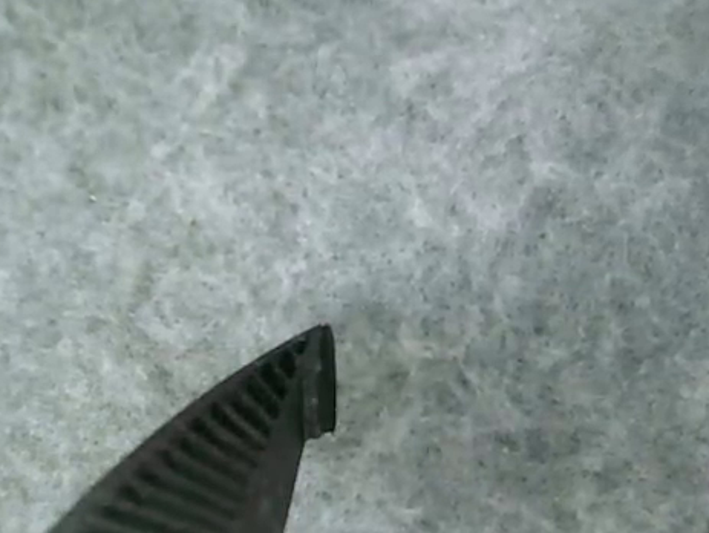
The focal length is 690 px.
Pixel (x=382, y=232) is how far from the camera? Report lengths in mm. 130 mm
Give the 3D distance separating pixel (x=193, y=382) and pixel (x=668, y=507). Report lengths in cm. 9.8 cm
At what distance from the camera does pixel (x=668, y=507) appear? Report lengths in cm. 13.9 cm
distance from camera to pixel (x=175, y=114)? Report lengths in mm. 125 mm
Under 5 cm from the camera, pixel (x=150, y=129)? no
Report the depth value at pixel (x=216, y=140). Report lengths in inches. 5.0 in
